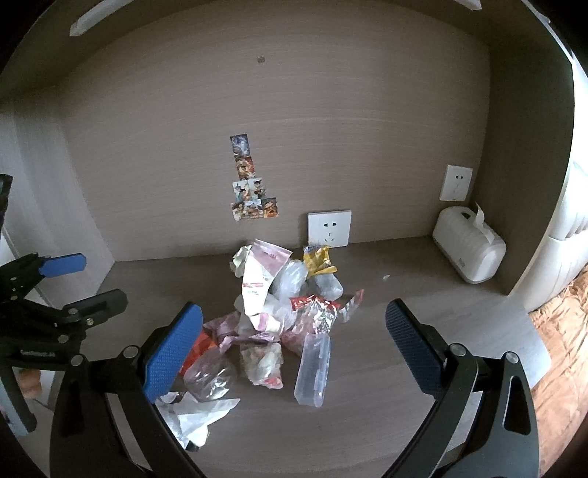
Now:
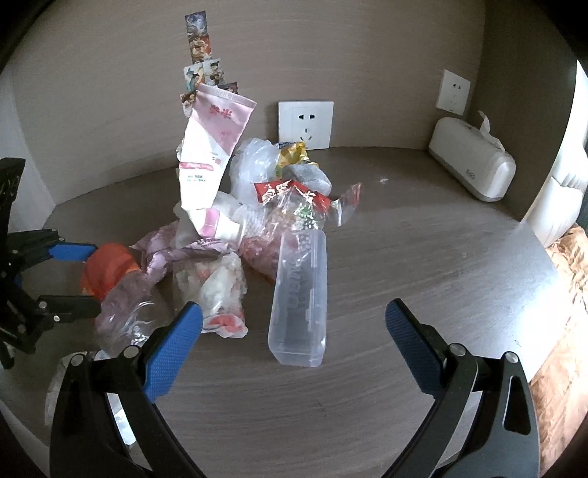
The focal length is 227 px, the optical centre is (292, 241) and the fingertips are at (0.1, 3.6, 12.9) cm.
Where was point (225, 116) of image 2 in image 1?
[272, 257]
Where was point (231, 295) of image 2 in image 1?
[275, 367]
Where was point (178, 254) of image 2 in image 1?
[241, 338]
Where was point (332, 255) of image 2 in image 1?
[337, 341]
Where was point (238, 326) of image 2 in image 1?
[278, 383]
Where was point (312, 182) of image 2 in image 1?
[328, 292]
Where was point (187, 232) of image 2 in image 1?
[247, 325]
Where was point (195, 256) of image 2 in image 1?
[253, 341]
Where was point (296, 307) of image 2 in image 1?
[310, 376]
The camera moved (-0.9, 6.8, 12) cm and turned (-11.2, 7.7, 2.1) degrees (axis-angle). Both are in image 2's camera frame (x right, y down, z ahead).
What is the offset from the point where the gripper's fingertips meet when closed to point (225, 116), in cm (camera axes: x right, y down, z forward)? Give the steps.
Same point in image 1: (272, 257)
Lens distortion: too large to triangulate
Depth ≈ 15.8 cm
Right of the camera ≈ -5.5 cm
Down from the camera ≈ -10.3 cm
From the fingertips = (right, down, depth) − fingertips = (-5.5, -10.3, 15.8) − (0.1, 3.6, 12.9) = (-5.6, -13.9, 2.9) cm
Would the fingertips close on that exact spot? no
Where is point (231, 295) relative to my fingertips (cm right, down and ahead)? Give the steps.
Same point in image 1: (275, 367)
Lens distortion: too large to triangulate
Depth ≈ 14.4 cm
Right of the camera ≈ -4.1 cm
Down from the camera ≈ 3.6 cm
From the fingertips = (right, down, depth) − fingertips = (-4.1, 3.6, 14.4) − (0.1, 3.6, 12.9) = (-4.2, 0.0, 1.5) cm
Would the fingertips close on that exact spot? maybe
